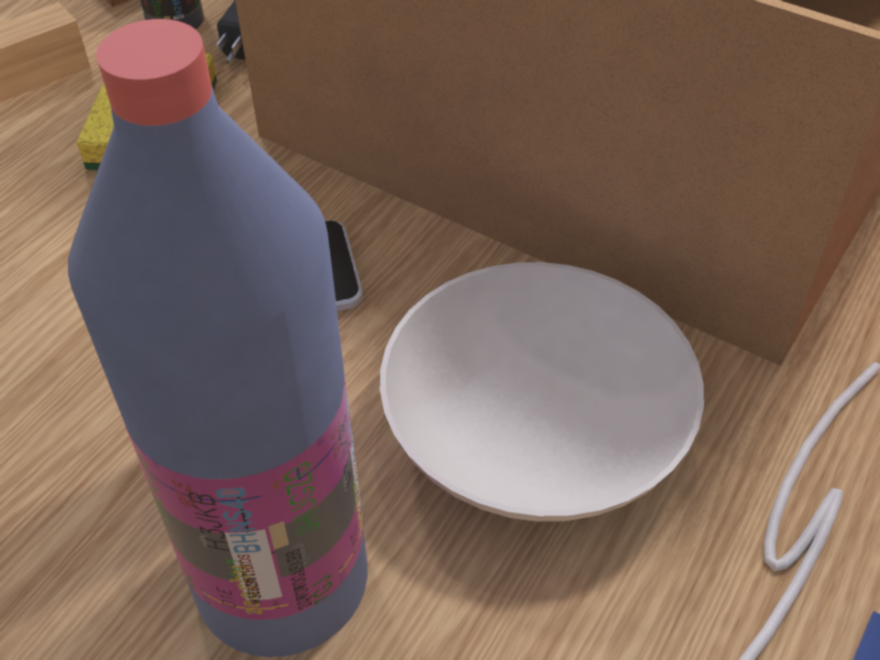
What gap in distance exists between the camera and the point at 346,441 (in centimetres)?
43.1

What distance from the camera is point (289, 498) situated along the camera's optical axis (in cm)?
41.1

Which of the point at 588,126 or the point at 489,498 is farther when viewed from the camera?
the point at 588,126

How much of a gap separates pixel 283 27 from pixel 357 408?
0.256 meters

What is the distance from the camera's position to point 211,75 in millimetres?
795

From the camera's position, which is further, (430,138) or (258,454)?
(430,138)

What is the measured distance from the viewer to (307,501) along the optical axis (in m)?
0.421

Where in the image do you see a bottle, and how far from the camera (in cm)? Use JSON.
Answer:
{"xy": [222, 349], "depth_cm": 33.6}

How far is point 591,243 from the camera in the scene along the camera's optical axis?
0.645 m

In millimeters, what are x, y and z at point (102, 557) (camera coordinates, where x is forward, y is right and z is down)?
(542, -174, 117)

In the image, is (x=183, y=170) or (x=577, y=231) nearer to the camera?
(x=183, y=170)

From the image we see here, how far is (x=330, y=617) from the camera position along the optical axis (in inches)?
19.61

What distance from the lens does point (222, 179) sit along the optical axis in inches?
12.56

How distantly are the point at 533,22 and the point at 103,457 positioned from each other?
0.334 meters

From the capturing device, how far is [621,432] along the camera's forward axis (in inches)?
23.04

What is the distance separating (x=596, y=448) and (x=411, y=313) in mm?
127

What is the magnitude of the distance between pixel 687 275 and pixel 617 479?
13.7 cm

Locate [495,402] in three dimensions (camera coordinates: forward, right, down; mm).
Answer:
(601, 32, 42)
